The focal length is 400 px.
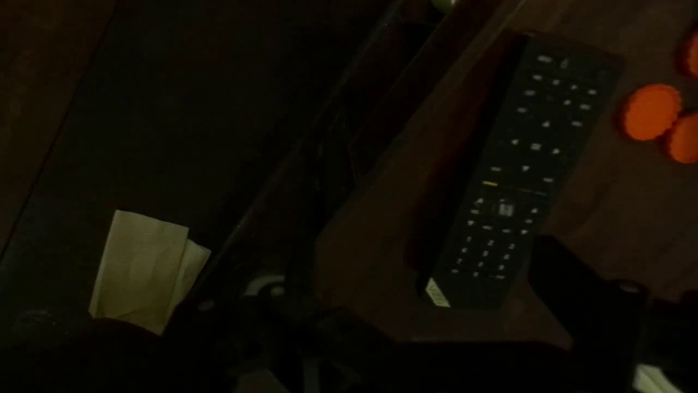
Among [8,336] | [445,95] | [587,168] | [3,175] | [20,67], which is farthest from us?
[8,336]

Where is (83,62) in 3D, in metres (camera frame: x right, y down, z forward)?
(-0.279, -0.142, 0.418)

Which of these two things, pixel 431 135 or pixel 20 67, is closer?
pixel 431 135

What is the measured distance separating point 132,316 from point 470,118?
21.52 inches

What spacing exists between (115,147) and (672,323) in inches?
20.15

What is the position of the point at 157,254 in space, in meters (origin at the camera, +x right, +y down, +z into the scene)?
(-0.253, 0.073, 0.522)

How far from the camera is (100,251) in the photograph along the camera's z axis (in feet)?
1.705

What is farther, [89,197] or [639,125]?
[89,197]

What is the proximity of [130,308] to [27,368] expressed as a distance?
0.190m

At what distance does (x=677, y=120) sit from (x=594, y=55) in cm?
9.4

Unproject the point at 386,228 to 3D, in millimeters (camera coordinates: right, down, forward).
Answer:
(21, 18, 241)

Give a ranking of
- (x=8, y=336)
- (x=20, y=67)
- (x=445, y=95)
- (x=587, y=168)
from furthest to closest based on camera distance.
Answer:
(x=8, y=336), (x=20, y=67), (x=587, y=168), (x=445, y=95)

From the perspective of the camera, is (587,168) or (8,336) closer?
(587,168)

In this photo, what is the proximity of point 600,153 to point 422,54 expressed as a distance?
0.471 feet

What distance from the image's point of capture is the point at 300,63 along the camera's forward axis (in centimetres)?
44.0

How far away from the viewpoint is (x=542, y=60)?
0.606ft

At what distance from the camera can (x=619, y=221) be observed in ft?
0.865

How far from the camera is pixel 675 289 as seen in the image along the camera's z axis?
0.970ft

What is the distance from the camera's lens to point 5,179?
46.5 centimetres

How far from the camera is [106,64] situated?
0.421m

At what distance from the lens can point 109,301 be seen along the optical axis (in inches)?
21.41

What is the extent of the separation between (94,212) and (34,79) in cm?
16.1

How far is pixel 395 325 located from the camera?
27.6cm
